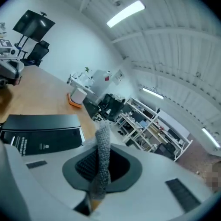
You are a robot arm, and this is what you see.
Q: Which object lies further away from the lens, the point at (95, 78) or the point at (150, 91)?
A: point at (150, 91)
Q: the depth at the point at (71, 100)? (Unit: m) No need to be exact. Digits only.
A: 0.4
Q: Say the depth of the point at (108, 98). (Unit: m) No need to be exact. Digits only.
A: 2.7
